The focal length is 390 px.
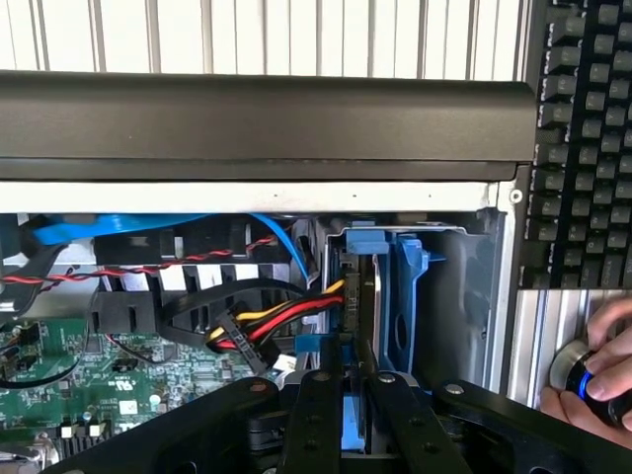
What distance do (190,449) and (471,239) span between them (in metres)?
0.151

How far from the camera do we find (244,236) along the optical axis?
0.201m

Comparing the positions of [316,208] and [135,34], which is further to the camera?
[135,34]

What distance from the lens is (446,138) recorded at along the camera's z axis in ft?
0.455

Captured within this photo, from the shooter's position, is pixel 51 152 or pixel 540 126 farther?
pixel 540 126

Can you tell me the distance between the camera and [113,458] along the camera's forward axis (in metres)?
0.072

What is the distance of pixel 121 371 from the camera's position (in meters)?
0.296

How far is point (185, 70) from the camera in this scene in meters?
0.292

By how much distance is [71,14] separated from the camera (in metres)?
0.279

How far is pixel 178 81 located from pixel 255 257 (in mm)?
102

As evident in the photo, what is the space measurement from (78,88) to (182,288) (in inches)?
4.67

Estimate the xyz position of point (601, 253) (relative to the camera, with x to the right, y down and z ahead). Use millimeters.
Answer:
(225, 9, 302)

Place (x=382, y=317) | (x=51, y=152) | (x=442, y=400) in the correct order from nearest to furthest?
(x=442, y=400)
(x=51, y=152)
(x=382, y=317)

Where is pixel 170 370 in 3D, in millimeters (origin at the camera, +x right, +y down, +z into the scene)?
(-116, 103, 308)

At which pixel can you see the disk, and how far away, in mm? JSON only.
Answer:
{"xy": [365, 305], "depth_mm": 172}

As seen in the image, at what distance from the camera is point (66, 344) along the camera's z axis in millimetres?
298

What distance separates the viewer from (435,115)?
5.42 inches

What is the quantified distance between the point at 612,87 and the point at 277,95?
274mm
